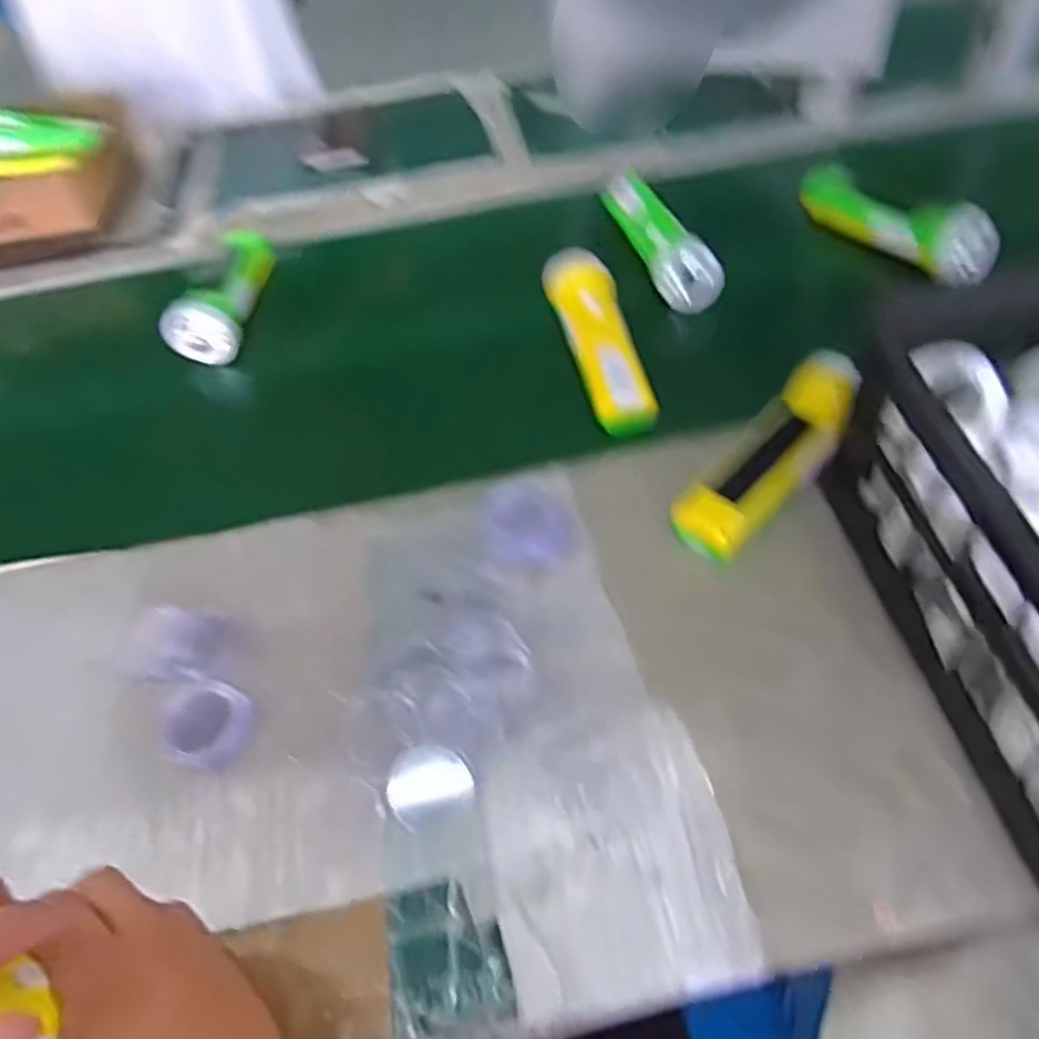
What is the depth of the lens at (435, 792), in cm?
42.3
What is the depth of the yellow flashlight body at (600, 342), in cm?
62.4
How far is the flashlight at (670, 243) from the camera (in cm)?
71.7
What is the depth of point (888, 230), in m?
0.670
